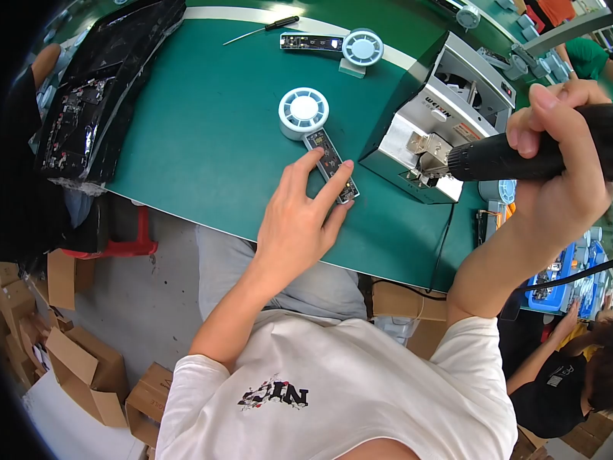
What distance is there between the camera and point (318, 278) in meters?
0.445

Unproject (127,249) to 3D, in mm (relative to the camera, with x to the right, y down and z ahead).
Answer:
(-861, 88, 878)

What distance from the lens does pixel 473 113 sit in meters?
0.174

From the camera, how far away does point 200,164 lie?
11.75 inches

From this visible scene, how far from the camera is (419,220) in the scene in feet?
1.075

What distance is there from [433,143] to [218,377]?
1.350ft

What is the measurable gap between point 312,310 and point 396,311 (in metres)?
0.446

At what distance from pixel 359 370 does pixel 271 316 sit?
0.757ft

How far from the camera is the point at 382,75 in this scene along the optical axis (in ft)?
1.023

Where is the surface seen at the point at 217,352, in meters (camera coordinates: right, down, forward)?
(-0.143, 0.184, 0.309)

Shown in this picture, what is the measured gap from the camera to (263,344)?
382 millimetres

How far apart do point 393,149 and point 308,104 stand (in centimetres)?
11.2

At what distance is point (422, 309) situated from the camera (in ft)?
2.475

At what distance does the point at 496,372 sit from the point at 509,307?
0.241 m

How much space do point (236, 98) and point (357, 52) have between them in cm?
18.7

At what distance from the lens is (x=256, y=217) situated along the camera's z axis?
0.998ft

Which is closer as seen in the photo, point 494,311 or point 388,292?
point 494,311

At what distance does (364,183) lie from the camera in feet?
1.054

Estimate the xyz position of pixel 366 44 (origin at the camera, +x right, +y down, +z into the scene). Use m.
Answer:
(0.071, -0.261, 0.246)
